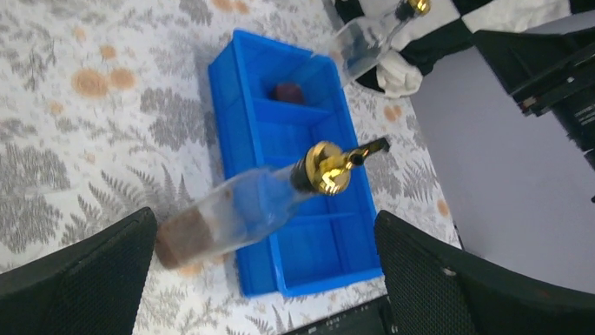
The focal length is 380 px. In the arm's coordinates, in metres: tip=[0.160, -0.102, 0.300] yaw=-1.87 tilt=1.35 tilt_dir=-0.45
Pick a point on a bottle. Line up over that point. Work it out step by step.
Bottle: pixel (247, 208)
Spot straight below the gripper: (96, 286)
Error right in the picture ≈ 0.059 m
Error up in the picture ≈ 0.043 m
Picture right, in the arm's axes = (cos(yaw), sin(yaw)) = (cos(-1.87), sin(-1.87)) = (-0.295, -0.956)
Picture up, in the arm's axes = (-sin(yaw), cos(yaw)) = (0.956, -0.295)
Move = error right × picture right + error up × picture up = 0.059 × (-0.295, -0.956) + 0.043 × (0.956, -0.295) = (0.024, -0.069) m
Goal = tip + move = (0.160, -0.102) + (0.024, -0.069) = (0.184, -0.171) m
Length of the move = √(0.024² + (-0.069)²) = 0.073 m
Already lined up (within 0.02 m)? 0.073 ≥ 0.02, so no
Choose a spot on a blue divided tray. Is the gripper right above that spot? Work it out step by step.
Blue divided tray: pixel (316, 256)
Spot straight below the gripper: (96, 286)
Error right in the picture ≈ 0.297 m
Error up in the picture ≈ 0.066 m
Picture right, in the arm's axes = (cos(yaw), sin(yaw)) = (cos(-1.87), sin(-1.87)) = (-0.295, -0.956)
Picture up, in the arm's axes = (-sin(yaw), cos(yaw)) = (0.956, -0.295)
Move = error right × picture right + error up × picture up = 0.297 × (-0.295, -0.956) + 0.066 × (0.956, -0.295) = (-0.025, -0.303) m
Goal = tip + move = (0.160, -0.102) + (-0.025, -0.303) = (0.135, -0.405) m
Length of the move = √((-0.025)² + (-0.303)²) = 0.304 m
Lined up (within 0.02 m)? 0.304 ≥ 0.02, so no
